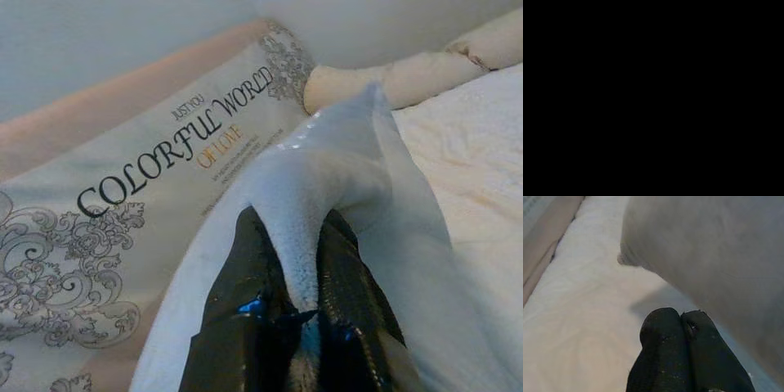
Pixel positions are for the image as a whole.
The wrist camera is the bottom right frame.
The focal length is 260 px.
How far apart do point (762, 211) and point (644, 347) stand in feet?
0.439

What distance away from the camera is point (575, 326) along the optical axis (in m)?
0.436

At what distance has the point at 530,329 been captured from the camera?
45.1 centimetres

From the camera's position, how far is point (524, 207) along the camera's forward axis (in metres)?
0.665

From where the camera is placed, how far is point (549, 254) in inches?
26.21

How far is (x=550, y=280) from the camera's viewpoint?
1.876 feet

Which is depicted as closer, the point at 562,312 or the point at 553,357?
the point at 553,357

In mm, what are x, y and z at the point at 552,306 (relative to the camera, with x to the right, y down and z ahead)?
(-191, 25, 492)

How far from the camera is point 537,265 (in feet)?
2.032

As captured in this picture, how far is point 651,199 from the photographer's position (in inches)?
9.52

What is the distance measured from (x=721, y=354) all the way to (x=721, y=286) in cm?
12.6

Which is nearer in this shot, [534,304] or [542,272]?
[534,304]

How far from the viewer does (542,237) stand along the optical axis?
0.691 meters

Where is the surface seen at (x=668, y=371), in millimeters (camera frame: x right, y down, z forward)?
(4, 19, 63)

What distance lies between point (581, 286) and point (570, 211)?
0.454 m

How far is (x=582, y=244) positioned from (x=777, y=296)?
2.024ft

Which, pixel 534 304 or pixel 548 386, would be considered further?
pixel 534 304
